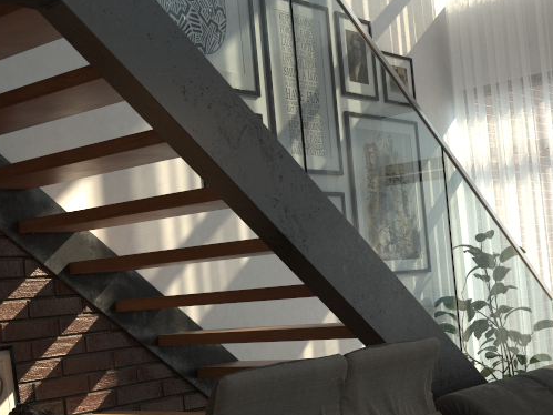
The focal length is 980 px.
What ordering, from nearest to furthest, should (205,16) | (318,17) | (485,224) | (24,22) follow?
(24,22) → (205,16) → (318,17) → (485,224)

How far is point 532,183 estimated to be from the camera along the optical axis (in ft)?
22.2

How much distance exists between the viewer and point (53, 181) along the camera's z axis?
12.1 feet

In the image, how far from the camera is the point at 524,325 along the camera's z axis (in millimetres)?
4807

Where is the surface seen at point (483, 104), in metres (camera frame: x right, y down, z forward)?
(1.38, -0.68, 6.88)

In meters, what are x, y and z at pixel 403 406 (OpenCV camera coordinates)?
(0.45, 0.70, 3.50)

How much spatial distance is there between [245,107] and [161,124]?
0.35 meters

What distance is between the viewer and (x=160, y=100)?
2.82 m

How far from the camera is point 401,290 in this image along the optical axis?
3810mm

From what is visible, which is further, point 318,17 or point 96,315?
point 96,315

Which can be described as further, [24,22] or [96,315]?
[96,315]

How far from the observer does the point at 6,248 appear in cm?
378

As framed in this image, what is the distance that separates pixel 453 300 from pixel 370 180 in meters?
0.77

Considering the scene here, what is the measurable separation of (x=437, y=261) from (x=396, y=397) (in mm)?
869

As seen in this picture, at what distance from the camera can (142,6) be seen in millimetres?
2804

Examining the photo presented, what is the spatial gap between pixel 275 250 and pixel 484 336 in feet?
4.97

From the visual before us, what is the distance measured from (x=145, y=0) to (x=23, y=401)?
176 cm

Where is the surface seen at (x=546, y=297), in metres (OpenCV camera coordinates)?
(1.34, 0.46, 5.06)

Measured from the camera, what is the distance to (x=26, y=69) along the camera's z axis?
13.1ft

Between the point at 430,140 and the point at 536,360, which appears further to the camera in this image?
the point at 536,360

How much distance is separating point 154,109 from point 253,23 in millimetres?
630

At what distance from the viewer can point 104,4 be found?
268 cm

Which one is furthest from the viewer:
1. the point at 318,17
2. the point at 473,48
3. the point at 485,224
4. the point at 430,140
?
the point at 473,48
